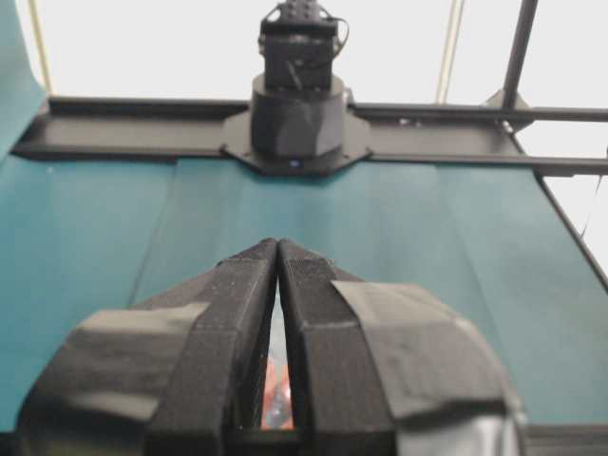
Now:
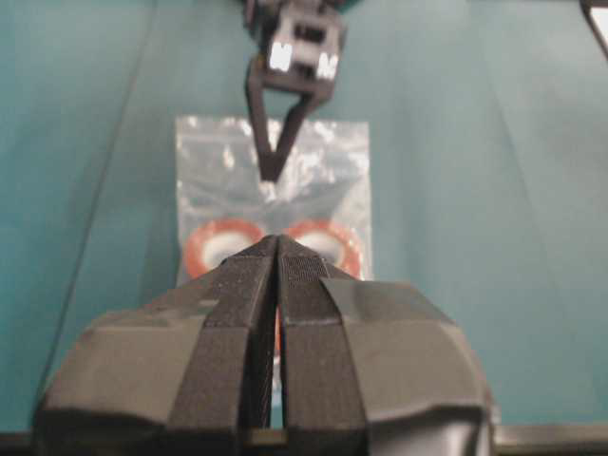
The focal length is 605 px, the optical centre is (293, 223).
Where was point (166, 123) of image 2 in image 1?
[182, 274]
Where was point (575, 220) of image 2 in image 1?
[539, 349]
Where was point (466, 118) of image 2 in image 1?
[441, 266]
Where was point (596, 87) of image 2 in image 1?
[551, 241]
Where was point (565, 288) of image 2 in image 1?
[534, 405]
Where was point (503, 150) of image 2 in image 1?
[473, 292]
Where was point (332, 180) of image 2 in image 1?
hidden
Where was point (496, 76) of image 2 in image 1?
[465, 233]
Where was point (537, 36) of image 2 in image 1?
[499, 201]
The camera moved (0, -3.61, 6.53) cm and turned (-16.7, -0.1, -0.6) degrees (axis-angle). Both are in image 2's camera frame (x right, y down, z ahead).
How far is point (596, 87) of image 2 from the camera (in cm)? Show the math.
In image 1: (551, 241)
Lens distortion: small
Corrected for the turn = (551, 241) rotated by (16.7, 0.1, 0.6) degrees = (562, 64)
Parallax in x = 562 − 596 = -34 px
Pixels from centre = 562 − 293 = 269 px
Depth = (focal length × move right − pixels from centre × move ahead) ÷ parallax = (605 × 0 − 269 × 6.53) ÷ (-34) = (0 − 1756.57) ÷ (-34) = -1756.57 ÷ (-34) = 51.7 cm
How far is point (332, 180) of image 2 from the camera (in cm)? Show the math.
In image 1: hidden, so can't triangulate
Estimated depth ≈ 42.9 cm
